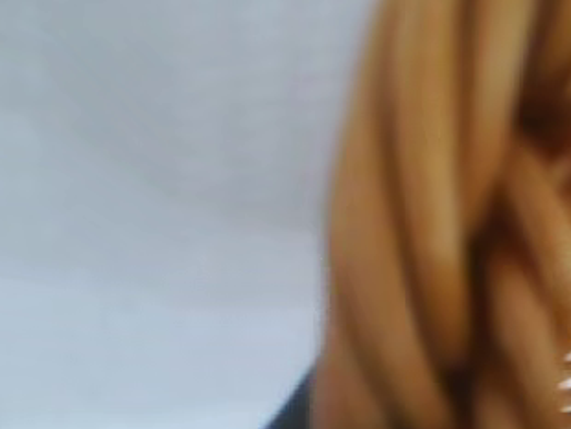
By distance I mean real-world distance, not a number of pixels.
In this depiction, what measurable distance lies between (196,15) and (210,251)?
5.3cm

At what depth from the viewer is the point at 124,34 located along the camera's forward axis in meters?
0.197

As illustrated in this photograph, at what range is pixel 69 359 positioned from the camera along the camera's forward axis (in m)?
0.224

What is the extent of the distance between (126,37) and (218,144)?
29mm

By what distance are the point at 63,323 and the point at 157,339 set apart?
21 mm

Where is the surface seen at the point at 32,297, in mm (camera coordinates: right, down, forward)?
(-54, 18, 217)

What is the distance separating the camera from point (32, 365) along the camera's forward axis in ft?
0.731

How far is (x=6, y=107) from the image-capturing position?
0.200m

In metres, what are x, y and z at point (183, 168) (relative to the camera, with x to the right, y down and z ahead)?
(-0.022, -0.010, 0.210)

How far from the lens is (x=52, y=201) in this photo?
0.209 meters

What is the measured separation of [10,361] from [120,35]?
7.8 centimetres

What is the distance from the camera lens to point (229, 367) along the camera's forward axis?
0.230 metres

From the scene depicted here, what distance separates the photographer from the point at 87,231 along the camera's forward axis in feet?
0.697

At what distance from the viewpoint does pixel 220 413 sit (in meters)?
0.235

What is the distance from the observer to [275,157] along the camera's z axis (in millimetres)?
211

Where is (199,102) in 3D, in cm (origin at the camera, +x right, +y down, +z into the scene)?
(-1.8, -2.4, 20.4)
